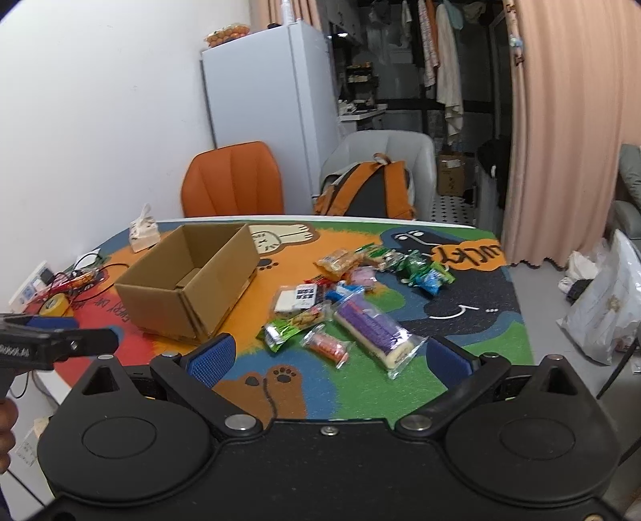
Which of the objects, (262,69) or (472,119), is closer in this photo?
(262,69)

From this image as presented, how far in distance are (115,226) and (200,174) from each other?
1.560 ft

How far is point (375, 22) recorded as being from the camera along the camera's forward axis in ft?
6.616

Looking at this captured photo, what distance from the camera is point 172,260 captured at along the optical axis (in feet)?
1.631

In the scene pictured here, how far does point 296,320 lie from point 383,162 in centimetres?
76.1

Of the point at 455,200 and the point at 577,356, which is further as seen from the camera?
the point at 455,200

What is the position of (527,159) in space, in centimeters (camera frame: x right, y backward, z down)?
(107.6, -128.6, -56.7)

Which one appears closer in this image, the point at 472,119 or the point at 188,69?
the point at 188,69

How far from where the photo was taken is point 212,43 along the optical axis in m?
1.066

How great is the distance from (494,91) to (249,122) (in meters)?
2.621

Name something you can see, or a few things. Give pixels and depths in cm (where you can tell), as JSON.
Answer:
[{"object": "purple-and-white pack", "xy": [370, 327], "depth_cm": 34.4}, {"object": "orange-red pack", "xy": [327, 346], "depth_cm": 34.1}, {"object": "black label", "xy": [298, 299], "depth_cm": 41.8}, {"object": "tape roll", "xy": [54, 304]}, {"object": "green pack", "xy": [280, 330], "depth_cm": 36.4}]

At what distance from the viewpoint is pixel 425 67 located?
198.9cm

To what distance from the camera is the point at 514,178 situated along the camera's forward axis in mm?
1389

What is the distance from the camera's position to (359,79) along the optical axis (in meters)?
2.737

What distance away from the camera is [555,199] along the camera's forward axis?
4.404 ft

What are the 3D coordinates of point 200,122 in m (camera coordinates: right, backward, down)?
(-0.626, -1.249, -0.689)

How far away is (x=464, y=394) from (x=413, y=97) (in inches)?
135.72

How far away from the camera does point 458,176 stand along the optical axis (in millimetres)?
2671
